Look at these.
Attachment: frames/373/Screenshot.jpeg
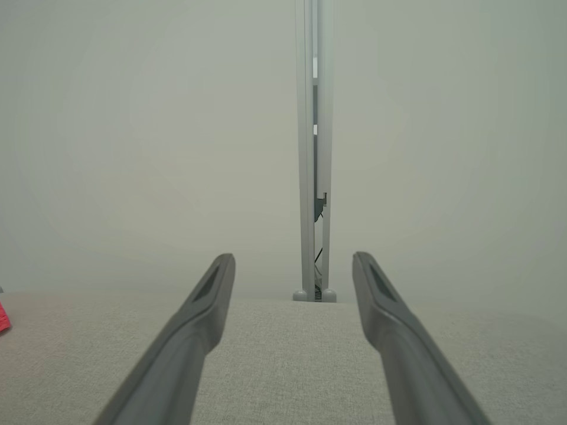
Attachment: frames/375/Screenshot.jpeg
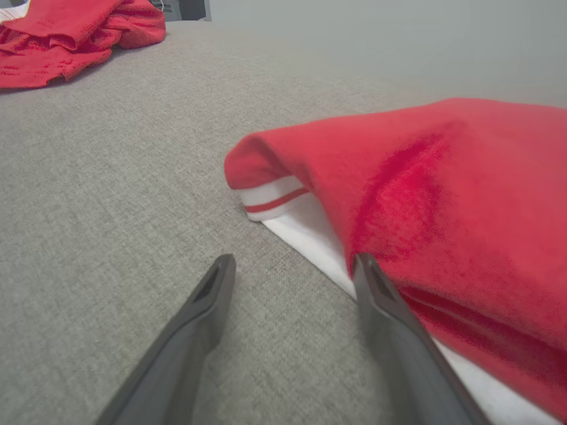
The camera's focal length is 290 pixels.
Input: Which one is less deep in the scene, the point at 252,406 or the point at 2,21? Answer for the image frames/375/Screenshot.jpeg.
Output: In the comparison between the point at 252,406 and the point at 2,21, the closer to the camera is the point at 252,406.
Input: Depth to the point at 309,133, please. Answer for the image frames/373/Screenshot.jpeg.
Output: Along the camera's viewing axis, the point at 309,133 is 66.6 centimeters out.
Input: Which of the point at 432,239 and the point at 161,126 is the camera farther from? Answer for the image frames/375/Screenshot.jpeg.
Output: Given the point at 432,239 and the point at 161,126, the farther one from the lens is the point at 161,126.
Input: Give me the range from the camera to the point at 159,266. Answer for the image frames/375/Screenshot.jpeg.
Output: Seen from the camera, the point at 159,266 lies at a depth of 10.8 centimeters.
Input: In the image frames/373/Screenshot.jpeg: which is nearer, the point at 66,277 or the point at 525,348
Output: Between the point at 66,277 and the point at 525,348, the one that comes first in depth is the point at 525,348.
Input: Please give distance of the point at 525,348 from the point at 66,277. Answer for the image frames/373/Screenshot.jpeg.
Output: The vector from the point at 525,348 to the point at 66,277 has a length of 104.0 centimeters.
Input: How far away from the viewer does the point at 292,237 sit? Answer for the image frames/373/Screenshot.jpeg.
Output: The z-distance from the camera to the point at 292,237 is 72.0 centimeters.
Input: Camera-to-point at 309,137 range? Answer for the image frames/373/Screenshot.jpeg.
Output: From where the picture was taken, the point at 309,137 is about 66.7 centimeters away.
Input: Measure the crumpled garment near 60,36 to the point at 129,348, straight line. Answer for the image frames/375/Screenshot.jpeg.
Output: The point at 129,348 lies at a distance from the crumpled garment near 60,36 of about 28.4 centimeters.
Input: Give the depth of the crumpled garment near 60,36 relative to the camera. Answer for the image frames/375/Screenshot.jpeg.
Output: Looking through the camera, the crumpled garment near 60,36 is about 25.0 centimeters away.
